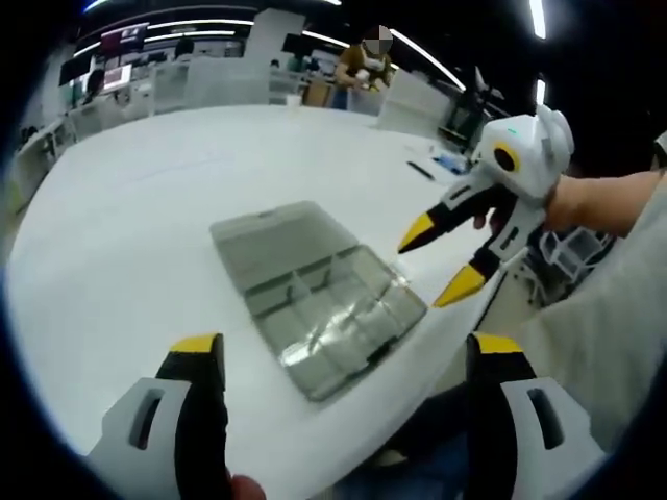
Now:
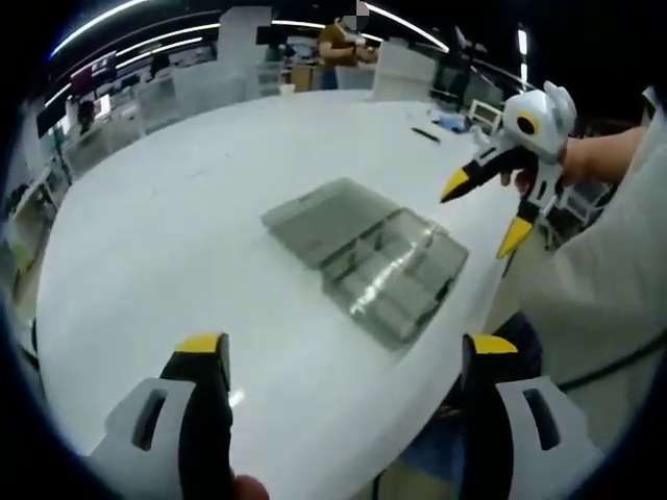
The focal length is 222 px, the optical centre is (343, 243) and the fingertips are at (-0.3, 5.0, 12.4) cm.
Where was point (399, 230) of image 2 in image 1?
[353, 269]
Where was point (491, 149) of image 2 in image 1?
[464, 188]
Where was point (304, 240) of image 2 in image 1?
[247, 260]
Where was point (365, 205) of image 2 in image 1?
[324, 235]
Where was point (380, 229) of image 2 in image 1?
[329, 265]
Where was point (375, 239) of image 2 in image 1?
[323, 274]
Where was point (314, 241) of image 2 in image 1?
[256, 263]
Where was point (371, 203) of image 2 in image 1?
[331, 234]
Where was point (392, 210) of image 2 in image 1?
[349, 246]
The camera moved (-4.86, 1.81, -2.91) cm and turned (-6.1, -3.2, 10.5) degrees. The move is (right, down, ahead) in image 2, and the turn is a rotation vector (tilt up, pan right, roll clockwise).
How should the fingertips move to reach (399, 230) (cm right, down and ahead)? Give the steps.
Match in image 1: (353, 269)
Lens distortion: small
Without the rotation = (353, 269) rotated by (6.1, 3.2, -10.5) degrees = (368, 242)
Disparity in x = 368 - 399 = -31 px
Pixels from centre = 368 - 343 = 25 px
Depth = (focal length * move right - pixels from centre * move ahead) / disparity = (222 * (-4.86) - 25 * (-2.91)) / (-31) = (-1078.92 - (-72.75)) / (-31) = -1006.17 / (-31) = 32.5 cm
Right of the camera ~ 8.4 cm
Down from the camera ~ -1.9 cm
From the fingertips = (right, down, depth) - fingertips = (8.4, -1.9, 32.5) - (-0.3, 5.0, 12.4) = (8.7, -6.9, 20.1) cm
Between the fingers? no
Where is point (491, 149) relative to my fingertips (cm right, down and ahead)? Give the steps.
Match in image 1: (464, 188)
Lens distortion: too large to triangulate
Depth ~ 20.7 cm
Right of the camera ~ 17.9 cm
Down from the camera ~ -11.4 cm
From the fingertips = (right, down, depth) - fingertips = (17.9, -11.4, 20.7) - (-0.3, 5.0, 12.4) = (18.2, -16.4, 8.3) cm
Between the fingers? no
